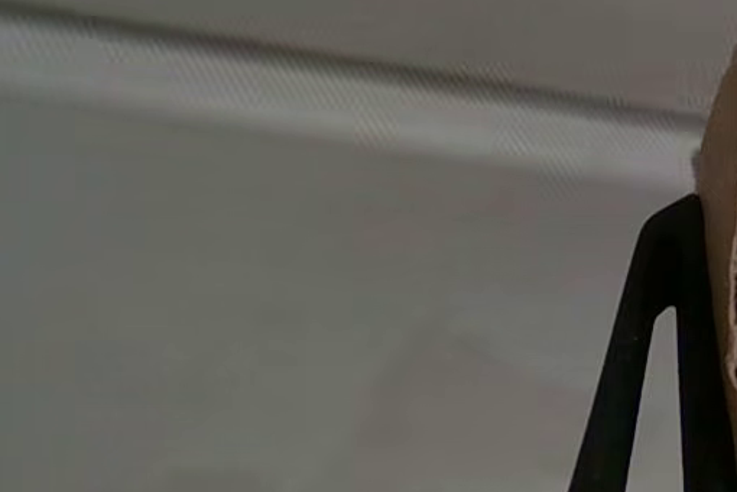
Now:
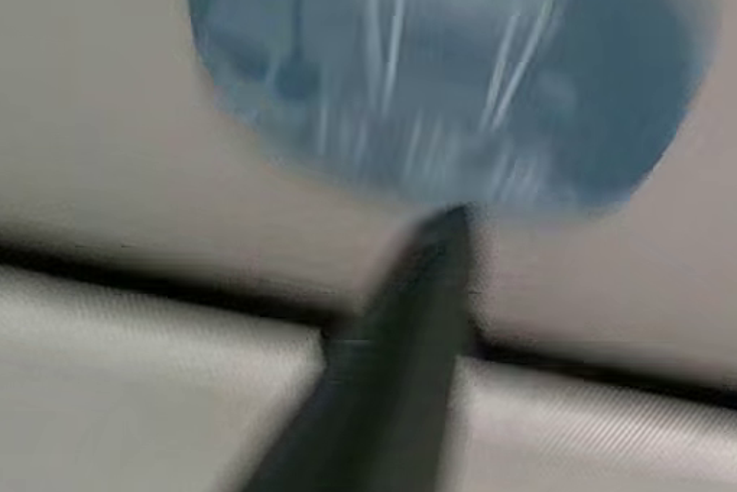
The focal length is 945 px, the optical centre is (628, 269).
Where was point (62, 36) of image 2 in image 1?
out of view
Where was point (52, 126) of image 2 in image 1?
out of view
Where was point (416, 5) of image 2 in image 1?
out of view
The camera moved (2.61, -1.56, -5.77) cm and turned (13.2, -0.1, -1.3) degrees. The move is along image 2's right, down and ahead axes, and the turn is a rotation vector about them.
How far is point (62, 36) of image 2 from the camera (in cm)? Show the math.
Same point in image 1: out of view, so can't triangulate
Depth by eye ≈ 16.4 cm
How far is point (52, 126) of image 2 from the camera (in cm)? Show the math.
Same point in image 1: out of view, so can't triangulate
Depth by eye ≈ 18.0 cm
